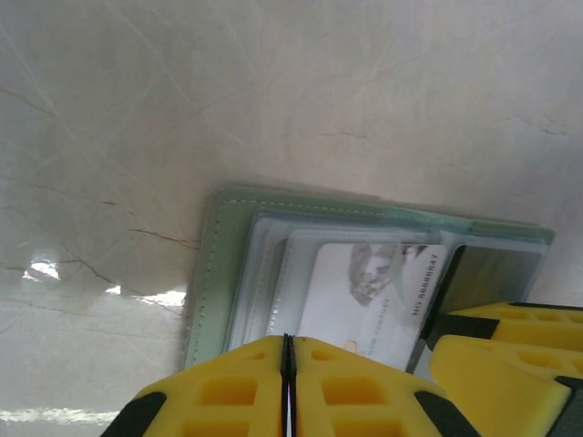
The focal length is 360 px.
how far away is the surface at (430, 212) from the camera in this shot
13.2 cm

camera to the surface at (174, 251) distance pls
10.1 cm

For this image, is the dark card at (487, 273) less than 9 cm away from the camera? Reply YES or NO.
NO

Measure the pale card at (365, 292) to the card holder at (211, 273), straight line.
5.2 cm

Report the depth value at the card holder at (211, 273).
10.5 cm

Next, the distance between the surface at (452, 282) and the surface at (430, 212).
2.9 cm

